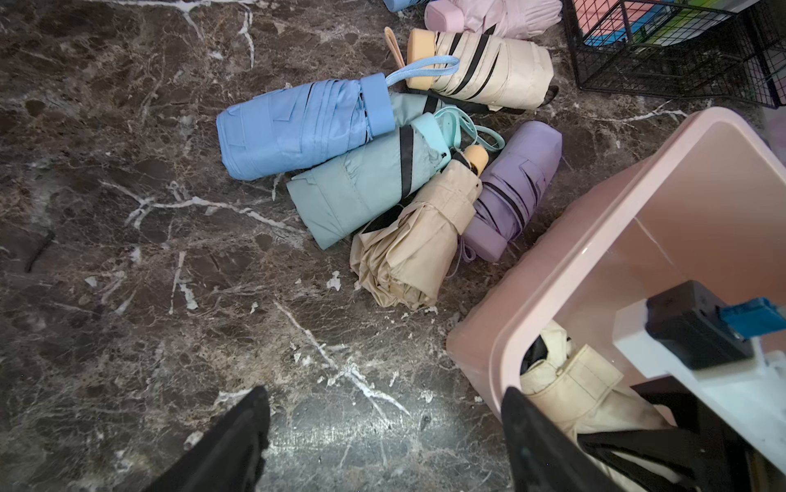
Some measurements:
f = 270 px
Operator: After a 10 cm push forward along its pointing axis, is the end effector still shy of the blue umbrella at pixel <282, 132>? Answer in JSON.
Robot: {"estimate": true}
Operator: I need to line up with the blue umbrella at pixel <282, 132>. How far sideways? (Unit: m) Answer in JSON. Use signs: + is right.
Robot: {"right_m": -0.090}
